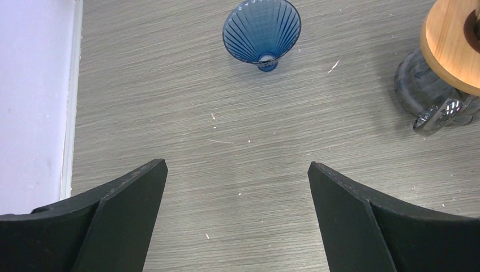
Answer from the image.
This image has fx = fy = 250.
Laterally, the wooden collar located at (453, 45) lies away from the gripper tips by 7.6 in right.
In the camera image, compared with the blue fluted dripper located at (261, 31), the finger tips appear lower.
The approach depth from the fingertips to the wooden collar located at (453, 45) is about 4.7 in.
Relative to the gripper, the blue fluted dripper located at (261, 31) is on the right.
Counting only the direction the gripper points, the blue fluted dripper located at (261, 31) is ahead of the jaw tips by 9.4 in.
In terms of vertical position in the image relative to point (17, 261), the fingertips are further up.
